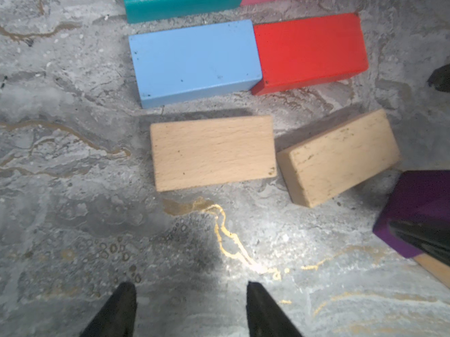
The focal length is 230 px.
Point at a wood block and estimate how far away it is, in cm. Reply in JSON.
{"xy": [222, 150], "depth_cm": 10.7}
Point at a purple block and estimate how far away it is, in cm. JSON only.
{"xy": [432, 194], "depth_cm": 11.7}
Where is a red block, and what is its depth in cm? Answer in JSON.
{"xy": [313, 50], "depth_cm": 11.4}
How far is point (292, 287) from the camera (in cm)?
12.5
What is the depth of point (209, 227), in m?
0.120
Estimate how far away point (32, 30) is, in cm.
11.0
